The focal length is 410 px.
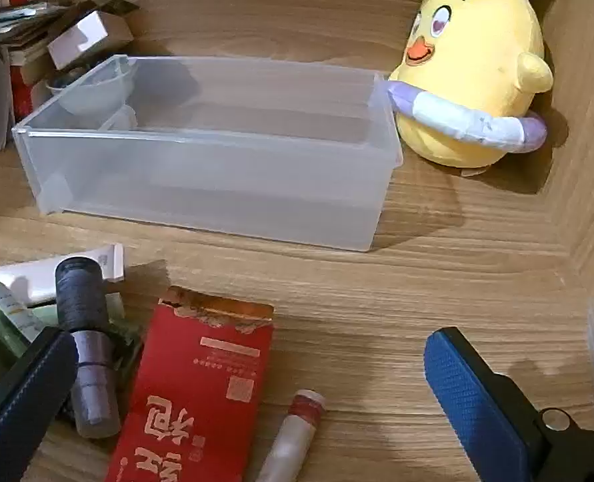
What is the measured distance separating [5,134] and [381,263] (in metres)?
0.402

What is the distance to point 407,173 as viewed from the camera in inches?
13.96

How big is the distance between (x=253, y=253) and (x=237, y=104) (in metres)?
0.174

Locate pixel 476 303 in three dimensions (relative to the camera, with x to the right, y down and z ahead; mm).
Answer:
(116, 41, 245)

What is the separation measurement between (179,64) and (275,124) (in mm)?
108

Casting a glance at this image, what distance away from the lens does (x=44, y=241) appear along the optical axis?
10.20 inches

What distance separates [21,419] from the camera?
69mm

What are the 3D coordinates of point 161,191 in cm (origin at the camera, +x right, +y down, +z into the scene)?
(-8.8, -3.2, 25.7)

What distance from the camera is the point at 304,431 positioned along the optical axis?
0.549 feet

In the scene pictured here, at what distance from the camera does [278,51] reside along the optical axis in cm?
42.3

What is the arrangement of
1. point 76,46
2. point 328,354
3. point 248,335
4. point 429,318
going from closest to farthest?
point 248,335
point 328,354
point 429,318
point 76,46

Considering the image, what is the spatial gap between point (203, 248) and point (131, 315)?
69 millimetres

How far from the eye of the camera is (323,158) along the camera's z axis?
22.6 cm

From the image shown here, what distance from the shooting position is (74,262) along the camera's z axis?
184 millimetres

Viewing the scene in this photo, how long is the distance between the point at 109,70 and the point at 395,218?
291 mm

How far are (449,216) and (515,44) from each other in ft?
0.482

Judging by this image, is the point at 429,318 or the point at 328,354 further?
the point at 429,318

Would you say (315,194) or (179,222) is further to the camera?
(179,222)

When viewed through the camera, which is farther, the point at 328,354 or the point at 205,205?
the point at 205,205

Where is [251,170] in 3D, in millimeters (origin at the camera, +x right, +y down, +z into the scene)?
(-26, -41, 236)

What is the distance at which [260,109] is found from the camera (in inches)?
14.67

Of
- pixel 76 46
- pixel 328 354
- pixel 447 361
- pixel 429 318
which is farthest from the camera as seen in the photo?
pixel 76 46

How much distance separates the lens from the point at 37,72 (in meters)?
0.354
